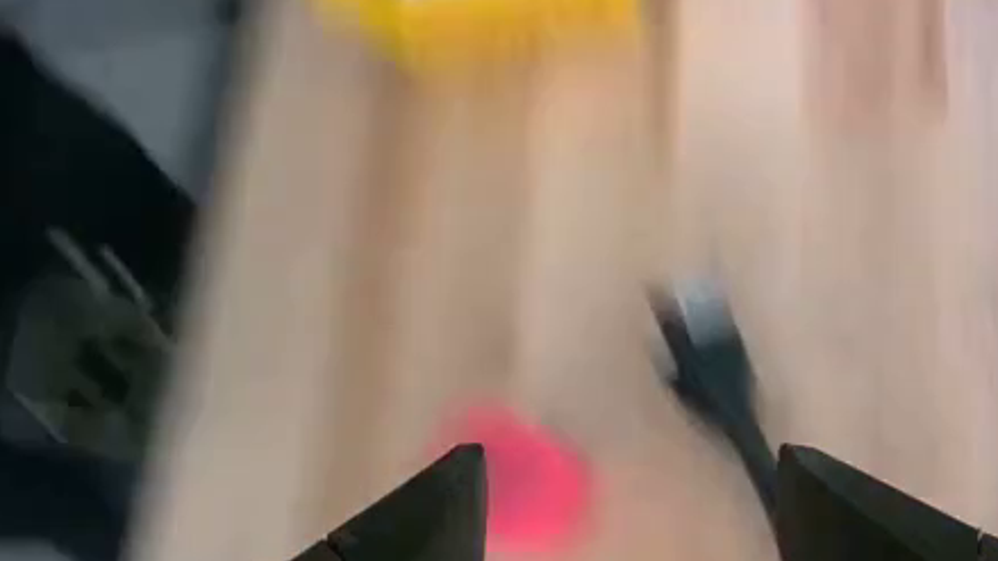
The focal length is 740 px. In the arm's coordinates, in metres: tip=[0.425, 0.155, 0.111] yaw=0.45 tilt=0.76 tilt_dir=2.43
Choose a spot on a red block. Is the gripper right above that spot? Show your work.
Red block: at (512, 480)
Going straight down, the gripper lands at: (752, 540)
Offset right in the picture ≈ -0.055 m
Offset up in the picture ≈ 0.013 m
Picture right, in the arm's axes = (cos(yaw), sin(yaw)) = (cos(0.45), sin(0.45)) = (0.900, 0.435)
Picture up, in the arm's axes = (-sin(yaw), cos(yaw)) = (-0.435, 0.900)
Move = offset right × picture right + offset up × picture up = -0.055 × (0.900, 0.435) + 0.013 × (-0.435, 0.900) = (-0.055, -0.012) m
Target = tip + move = (0.425, 0.155) + (-0.055, -0.012) = (0.370, 0.143) m
Distance to move = √((-0.055)² + (-0.012)²) = 0.056 m
Lined up (within 0.02 m)? 0.056 ≥ 0.02, so no
